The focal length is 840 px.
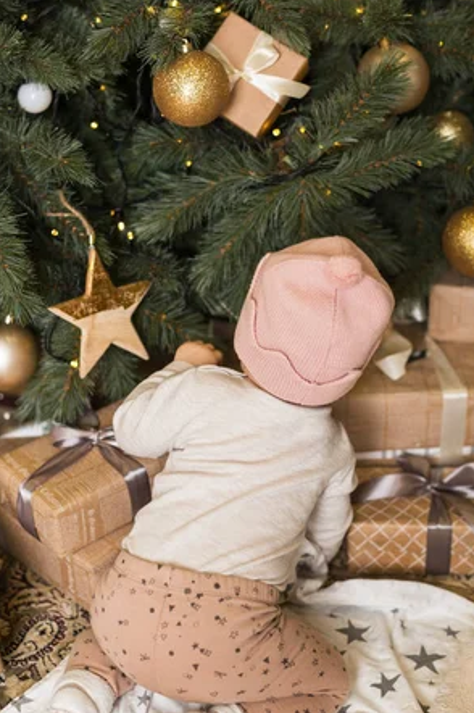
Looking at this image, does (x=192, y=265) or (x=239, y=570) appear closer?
(x=239, y=570)

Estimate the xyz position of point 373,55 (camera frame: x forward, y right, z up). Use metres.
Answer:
(1.52, 0.25, 0.55)

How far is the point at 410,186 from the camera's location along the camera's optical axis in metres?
1.82

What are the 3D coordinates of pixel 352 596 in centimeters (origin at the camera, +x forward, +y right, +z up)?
(152, 21, -43)

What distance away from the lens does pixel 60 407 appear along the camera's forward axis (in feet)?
5.13

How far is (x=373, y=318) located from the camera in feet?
3.92

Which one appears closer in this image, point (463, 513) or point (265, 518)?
point (265, 518)

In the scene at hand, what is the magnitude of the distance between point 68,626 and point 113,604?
271mm

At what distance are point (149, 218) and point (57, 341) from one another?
30 centimetres

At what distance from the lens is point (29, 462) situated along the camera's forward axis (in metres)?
1.51

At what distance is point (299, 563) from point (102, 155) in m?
0.88

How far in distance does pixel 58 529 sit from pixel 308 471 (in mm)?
449

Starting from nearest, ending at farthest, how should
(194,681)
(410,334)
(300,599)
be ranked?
(194,681)
(300,599)
(410,334)

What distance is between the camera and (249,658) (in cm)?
123

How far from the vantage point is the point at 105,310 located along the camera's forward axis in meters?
1.50

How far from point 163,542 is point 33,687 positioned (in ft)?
1.10

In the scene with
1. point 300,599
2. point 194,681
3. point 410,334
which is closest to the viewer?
point 194,681

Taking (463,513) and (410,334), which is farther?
(410,334)

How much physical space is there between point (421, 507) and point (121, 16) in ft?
3.32

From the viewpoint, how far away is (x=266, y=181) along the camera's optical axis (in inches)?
59.7

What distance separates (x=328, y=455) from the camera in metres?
1.31

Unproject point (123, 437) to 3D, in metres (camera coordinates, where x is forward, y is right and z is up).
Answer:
(1.40, -0.19, -0.14)

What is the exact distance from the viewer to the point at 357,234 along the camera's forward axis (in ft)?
5.21
